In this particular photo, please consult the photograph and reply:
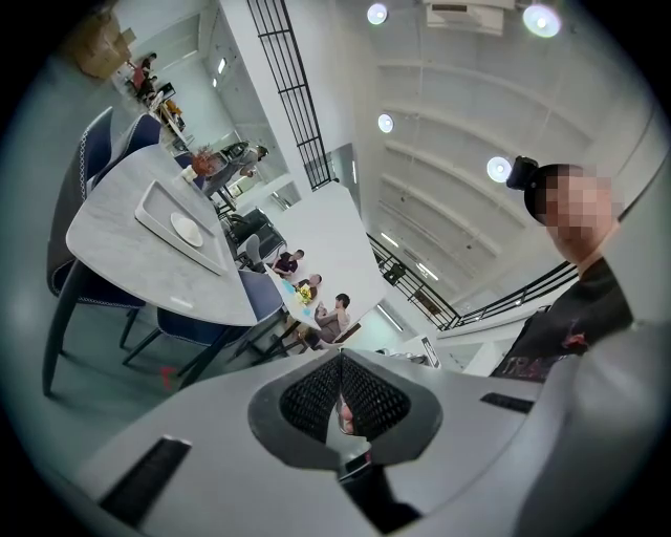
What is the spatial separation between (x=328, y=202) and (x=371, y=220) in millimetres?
3706

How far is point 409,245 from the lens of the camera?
6.705 m

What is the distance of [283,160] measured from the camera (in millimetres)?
3719

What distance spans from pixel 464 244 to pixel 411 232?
2.216 meters

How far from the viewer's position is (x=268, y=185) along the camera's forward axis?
148.96 inches

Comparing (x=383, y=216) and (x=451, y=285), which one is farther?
(x=383, y=216)

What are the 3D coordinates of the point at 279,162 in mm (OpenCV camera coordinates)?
(-1677, -3154, 3905)

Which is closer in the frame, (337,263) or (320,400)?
(320,400)

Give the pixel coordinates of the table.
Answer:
[114, 252]

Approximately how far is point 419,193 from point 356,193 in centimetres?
248.0

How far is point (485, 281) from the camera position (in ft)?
12.678

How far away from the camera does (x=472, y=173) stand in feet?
10.297

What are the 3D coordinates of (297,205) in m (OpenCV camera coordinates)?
(-1.163, -1.912, 4.310)

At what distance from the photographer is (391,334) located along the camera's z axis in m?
4.272

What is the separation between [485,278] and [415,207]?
347.5 cm

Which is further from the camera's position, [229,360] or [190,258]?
[229,360]

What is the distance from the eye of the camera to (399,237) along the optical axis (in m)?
6.945

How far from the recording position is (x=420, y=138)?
11.820ft
